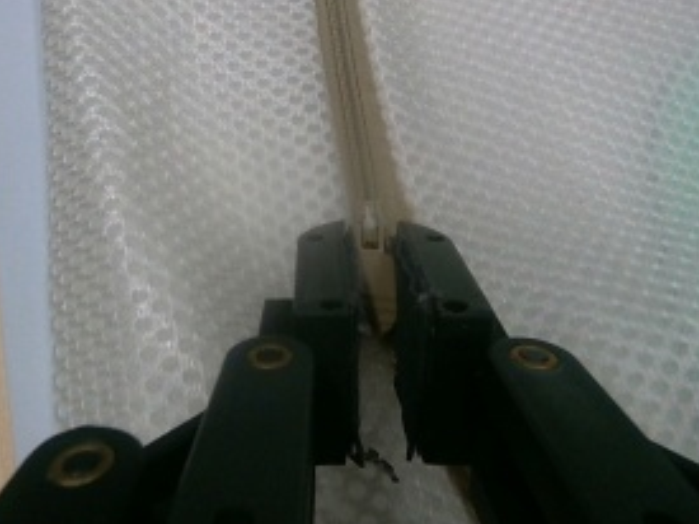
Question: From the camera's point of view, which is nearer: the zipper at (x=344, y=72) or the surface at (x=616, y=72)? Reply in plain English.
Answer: Out of the zipper at (x=344, y=72) and the surface at (x=616, y=72), closest to the camera is the zipper at (x=344, y=72).

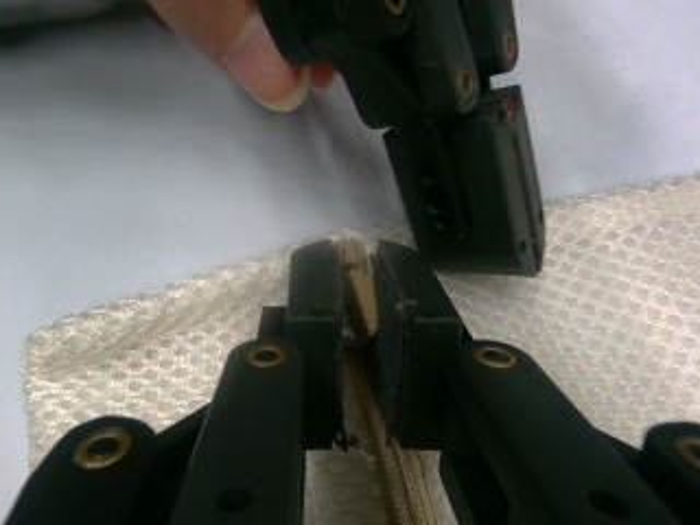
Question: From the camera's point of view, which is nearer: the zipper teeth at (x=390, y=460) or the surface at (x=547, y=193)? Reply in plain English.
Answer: Out of the zipper teeth at (x=390, y=460) and the surface at (x=547, y=193), closest to the camera is the zipper teeth at (x=390, y=460).

